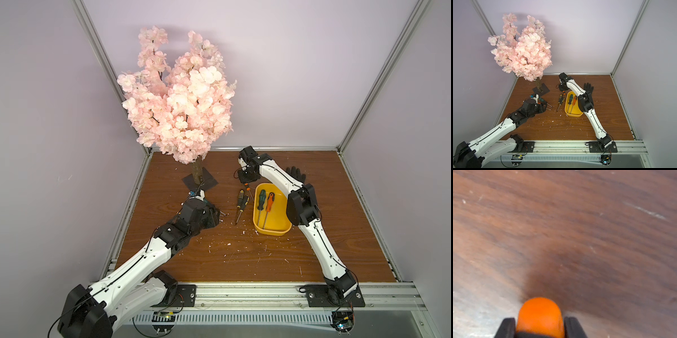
**Please report the distance between the lens and the desktop at <545, 177>. Report lengths in millimeters. No need to be exact. Digits only.**
101

**Between the desktop at <545, 177> and the orange screwdriver at <541, 310>, how far is it (millimeters)? No need to be exact. Digits only.**
68

**What's the range from the camera to point <533, 188> (millimeters)? No need to be exact. Digits only.**
102

**am i right that point <600, 217> is further from camera than the orange screwdriver at <541, 310>
Write 1 for yes and 0 for no.**
1

**How much is the distance from point <506, 198> to point <533, 188> (millimeters)? No need to be exact. Digits only.**
17

**I want the one farther from the camera, point <558, 265> or point <578, 335>.**
point <558, 265>

**What's the range from the camera to point <506, 198> (millimeters)? No need to be exact. Digits only.**
102

**Tell me the distance from the viewpoint to point <487, 325>. Report lengths in millimeters. No need to be exact. Digits only.**
115

